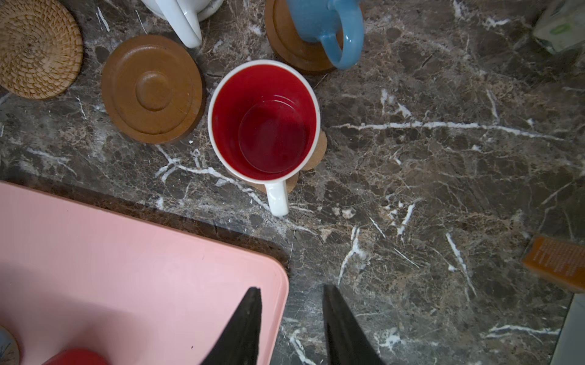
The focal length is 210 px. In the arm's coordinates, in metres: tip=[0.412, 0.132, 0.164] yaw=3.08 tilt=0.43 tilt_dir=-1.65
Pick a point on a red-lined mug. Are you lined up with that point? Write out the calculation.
Red-lined mug: at (265, 117)
Spot straight below the gripper: (289, 221)
Offset right in the picture ≈ -0.026 m
Offset up in the picture ≈ 0.113 m
Picture right, in the arm's axes = (cos(yaw), sin(yaw)) = (cos(3.08), sin(3.08)) = (-0.998, 0.062)
Picture up, in the arm's axes = (-sin(yaw), cos(yaw)) = (-0.062, -0.998)
Move = offset right × picture right + offset up × picture up = -0.026 × (-0.998, 0.062) + 0.113 × (-0.062, -0.998) = (0.019, -0.114) m
Goal = tip + move = (0.412, 0.132) + (0.019, -0.114) = (0.431, 0.018) m
Length of the move = √(0.019² + (-0.114)²) = 0.116 m
Lined up (within 0.02 m)? 0.116 ≥ 0.02, so no
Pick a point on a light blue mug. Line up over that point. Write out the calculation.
Light blue mug: at (320, 17)
Spot straight below the gripper: (289, 221)
Offset right in the picture ≈ 0.026 m
Offset up in the picture ≈ 0.175 m
Picture right, in the arm's axes = (cos(yaw), sin(yaw)) = (cos(3.08), sin(3.08)) = (-0.998, 0.062)
Picture up, in the arm's axes = (-sin(yaw), cos(yaw)) = (-0.062, -0.998)
Move = offset right × picture right + offset up × picture up = 0.026 × (-0.998, 0.062) + 0.175 × (-0.062, -0.998) = (-0.037, -0.173) m
Goal = tip + move = (0.412, 0.132) + (-0.037, -0.173) = (0.375, -0.041) m
Length of the move = √((-0.037)² + (-0.173)²) = 0.177 m
Lined up before the move (within 0.02 m)? 0.177 ≥ 0.02, so no
